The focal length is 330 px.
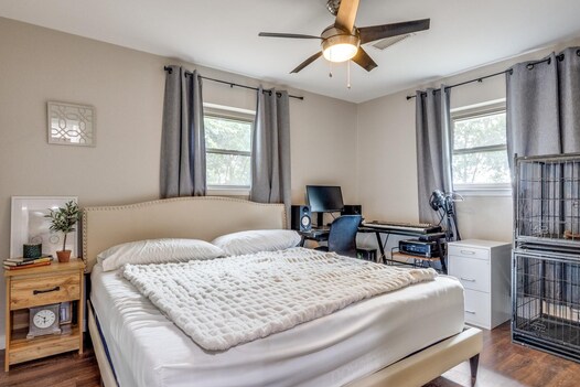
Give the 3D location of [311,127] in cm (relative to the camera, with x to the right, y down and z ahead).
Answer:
(28, -88, 441)

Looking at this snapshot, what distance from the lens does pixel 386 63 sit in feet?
11.4

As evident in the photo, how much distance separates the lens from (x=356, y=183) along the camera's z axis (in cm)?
495

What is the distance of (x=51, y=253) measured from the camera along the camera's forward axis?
2596 millimetres

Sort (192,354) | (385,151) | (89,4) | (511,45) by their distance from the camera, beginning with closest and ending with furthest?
(192,354), (89,4), (511,45), (385,151)

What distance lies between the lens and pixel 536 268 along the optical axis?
304 centimetres

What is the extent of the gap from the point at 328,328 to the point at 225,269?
1.10 meters

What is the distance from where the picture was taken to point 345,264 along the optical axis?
96.3 inches

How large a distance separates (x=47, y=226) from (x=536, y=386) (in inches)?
144

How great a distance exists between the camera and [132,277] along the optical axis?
78.3 inches

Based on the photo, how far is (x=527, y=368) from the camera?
2.28 m

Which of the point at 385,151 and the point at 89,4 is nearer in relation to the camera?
the point at 89,4

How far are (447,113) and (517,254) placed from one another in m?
1.77

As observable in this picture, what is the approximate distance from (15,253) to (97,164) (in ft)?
3.00

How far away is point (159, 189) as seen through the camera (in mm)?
3197

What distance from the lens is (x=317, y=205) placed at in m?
4.17

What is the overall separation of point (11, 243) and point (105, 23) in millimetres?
1870

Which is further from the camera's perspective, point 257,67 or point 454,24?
point 257,67

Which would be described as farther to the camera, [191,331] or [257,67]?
[257,67]

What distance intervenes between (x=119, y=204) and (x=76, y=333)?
1102mm

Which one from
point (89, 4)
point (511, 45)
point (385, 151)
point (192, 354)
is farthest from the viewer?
point (385, 151)

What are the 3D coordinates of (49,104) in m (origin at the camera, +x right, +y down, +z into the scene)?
(-1.97, -0.73, 2.64)

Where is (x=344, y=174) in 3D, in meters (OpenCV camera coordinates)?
(0.79, -0.27, 4.80)
